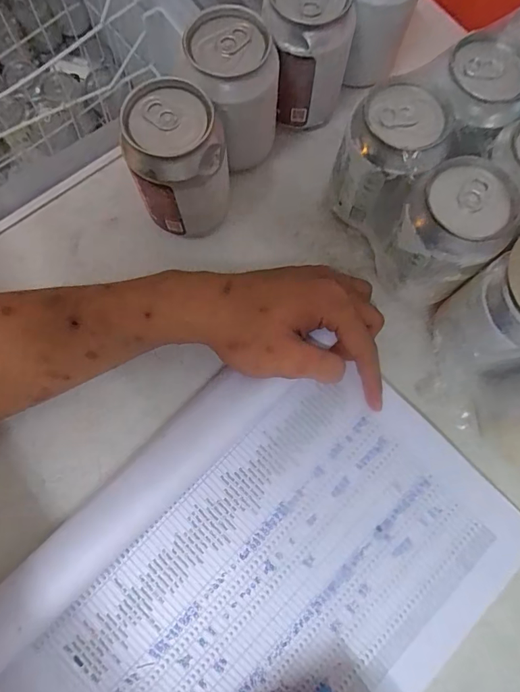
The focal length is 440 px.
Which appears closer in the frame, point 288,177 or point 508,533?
point 508,533

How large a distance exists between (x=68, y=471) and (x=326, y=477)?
177mm

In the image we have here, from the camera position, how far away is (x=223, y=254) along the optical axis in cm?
34.6

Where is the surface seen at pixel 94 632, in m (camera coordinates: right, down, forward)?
(-0.099, 0.172, 0.262)

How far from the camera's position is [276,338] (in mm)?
258

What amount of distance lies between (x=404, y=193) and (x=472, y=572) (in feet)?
0.808

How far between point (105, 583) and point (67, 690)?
0.194 ft

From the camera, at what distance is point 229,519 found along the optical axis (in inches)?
10.95

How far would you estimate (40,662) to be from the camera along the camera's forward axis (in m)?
0.255

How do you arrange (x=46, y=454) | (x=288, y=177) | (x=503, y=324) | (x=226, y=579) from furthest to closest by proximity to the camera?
(x=288, y=177) > (x=46, y=454) > (x=226, y=579) > (x=503, y=324)

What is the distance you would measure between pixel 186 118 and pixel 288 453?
221 mm

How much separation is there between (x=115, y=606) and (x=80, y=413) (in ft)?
0.408

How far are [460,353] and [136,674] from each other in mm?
280

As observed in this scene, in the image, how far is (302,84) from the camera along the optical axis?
1.052 ft

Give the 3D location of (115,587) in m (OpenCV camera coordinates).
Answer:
(-0.089, 0.148, 0.267)

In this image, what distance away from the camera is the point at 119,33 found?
72.9 centimetres

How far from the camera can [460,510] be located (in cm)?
28.8

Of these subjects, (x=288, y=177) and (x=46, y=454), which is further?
(x=288, y=177)

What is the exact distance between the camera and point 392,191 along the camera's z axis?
0.282 metres

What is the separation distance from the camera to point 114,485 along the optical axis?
268mm

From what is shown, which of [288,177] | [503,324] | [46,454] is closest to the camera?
[503,324]

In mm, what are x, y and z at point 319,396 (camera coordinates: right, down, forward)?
(41, 34, 296)

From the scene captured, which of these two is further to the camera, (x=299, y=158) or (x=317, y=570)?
(x=299, y=158)
